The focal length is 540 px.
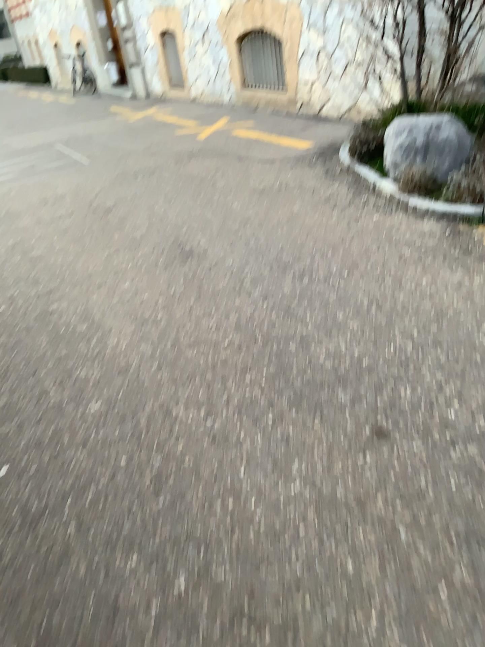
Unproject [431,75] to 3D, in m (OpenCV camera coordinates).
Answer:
(1.47, -1.86, 4.17)

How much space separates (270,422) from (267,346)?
1.65 feet

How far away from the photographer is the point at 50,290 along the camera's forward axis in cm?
337

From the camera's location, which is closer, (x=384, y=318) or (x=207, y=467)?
(x=207, y=467)

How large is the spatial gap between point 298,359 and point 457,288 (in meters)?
0.86

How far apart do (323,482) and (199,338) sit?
1.07 meters

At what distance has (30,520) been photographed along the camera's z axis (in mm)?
1759

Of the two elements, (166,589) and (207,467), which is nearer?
(166,589)

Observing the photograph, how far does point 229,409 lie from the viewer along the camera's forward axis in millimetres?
2057

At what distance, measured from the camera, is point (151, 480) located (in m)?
1.81

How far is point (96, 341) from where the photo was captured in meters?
2.70

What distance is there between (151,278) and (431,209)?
1761 mm

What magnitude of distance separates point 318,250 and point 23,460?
76.4 inches

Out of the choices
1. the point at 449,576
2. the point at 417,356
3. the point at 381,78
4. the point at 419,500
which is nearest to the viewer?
the point at 449,576

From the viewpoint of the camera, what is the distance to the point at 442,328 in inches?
88.5

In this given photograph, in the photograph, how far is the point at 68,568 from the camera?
157cm

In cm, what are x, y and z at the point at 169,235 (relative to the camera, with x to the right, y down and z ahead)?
(-52, -58, 387)

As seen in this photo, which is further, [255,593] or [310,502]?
[310,502]

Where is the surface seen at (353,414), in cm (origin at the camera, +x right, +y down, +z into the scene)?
(40, 35, 191)

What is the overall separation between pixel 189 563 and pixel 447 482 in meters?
0.78

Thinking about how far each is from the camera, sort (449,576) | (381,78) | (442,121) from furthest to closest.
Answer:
(381,78) → (442,121) → (449,576)

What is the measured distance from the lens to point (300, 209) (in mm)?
3816

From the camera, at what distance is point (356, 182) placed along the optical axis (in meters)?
4.13
